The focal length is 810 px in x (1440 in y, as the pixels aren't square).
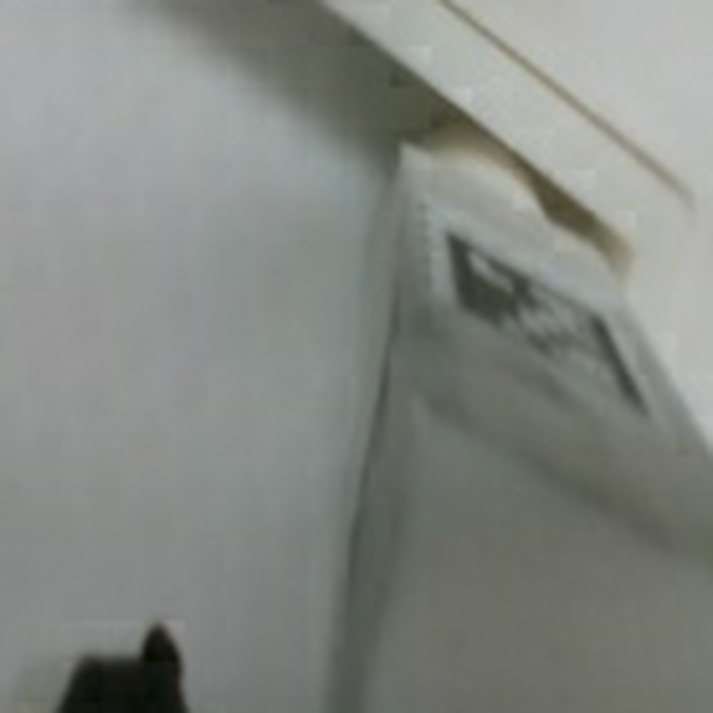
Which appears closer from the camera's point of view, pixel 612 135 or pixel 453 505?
pixel 453 505

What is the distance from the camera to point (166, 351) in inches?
6.13

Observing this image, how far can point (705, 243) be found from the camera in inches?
4.67

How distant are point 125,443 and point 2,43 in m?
0.046

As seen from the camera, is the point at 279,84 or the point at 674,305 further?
the point at 279,84

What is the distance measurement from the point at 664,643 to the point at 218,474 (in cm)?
10.9

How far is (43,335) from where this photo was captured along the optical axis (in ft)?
0.516

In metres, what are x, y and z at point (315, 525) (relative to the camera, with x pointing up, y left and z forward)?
(-0.018, 0.008, 0.159)

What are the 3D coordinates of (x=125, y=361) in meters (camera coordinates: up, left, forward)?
(0.000, 0.043, 0.157)

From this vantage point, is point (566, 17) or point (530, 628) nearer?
point (530, 628)

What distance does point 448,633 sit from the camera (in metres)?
0.063

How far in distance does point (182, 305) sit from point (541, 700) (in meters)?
0.104

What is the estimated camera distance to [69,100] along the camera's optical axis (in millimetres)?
149

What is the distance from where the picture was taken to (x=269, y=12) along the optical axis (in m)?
0.144

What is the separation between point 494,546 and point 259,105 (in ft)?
0.313

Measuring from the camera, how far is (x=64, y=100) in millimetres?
149

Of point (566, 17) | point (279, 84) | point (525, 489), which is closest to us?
point (525, 489)

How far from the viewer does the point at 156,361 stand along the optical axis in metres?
0.156

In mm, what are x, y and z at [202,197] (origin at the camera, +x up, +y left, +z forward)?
(16, 28, 150)

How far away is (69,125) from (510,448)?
0.112 meters

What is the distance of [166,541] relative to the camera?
16.2 centimetres

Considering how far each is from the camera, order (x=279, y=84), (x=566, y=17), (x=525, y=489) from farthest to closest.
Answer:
(x=279, y=84), (x=566, y=17), (x=525, y=489)
